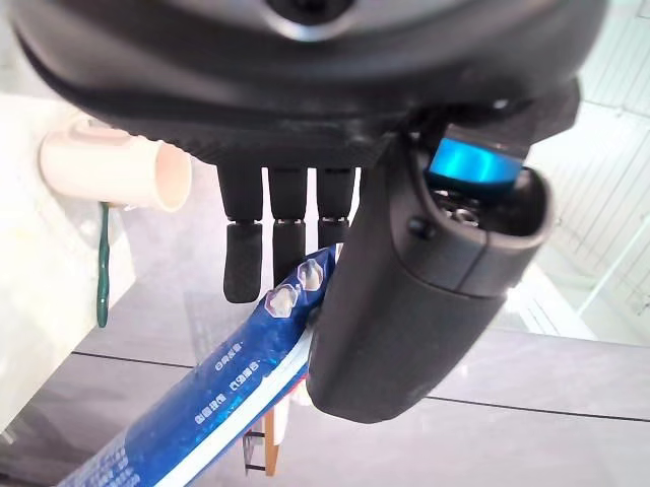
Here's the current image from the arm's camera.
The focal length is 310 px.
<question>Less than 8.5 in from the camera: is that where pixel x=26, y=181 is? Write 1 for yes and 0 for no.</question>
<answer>0</answer>
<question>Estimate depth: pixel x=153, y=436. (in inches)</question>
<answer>3.5 in</answer>
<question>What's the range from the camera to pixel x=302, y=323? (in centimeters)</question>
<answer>9.6 cm</answer>
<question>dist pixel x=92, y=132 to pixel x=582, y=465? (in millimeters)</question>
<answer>1036 mm</answer>
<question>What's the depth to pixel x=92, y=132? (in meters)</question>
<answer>0.290 m</answer>
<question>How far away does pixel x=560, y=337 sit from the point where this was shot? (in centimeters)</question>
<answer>49.3 cm</answer>
